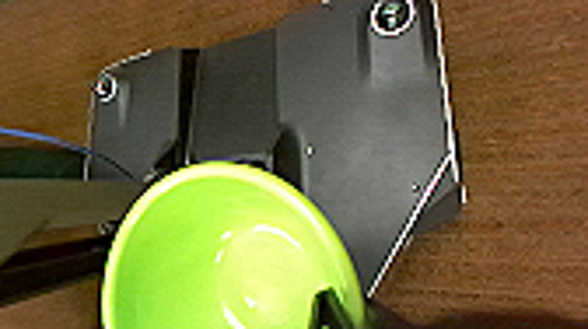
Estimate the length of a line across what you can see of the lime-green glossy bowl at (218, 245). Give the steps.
Physical size ≈ 10.2 cm
Edges: (113, 245), (341, 245)
Size in the image = 341 − 113 = 228 px
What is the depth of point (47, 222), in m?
0.28
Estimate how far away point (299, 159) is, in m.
0.44
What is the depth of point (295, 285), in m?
0.16
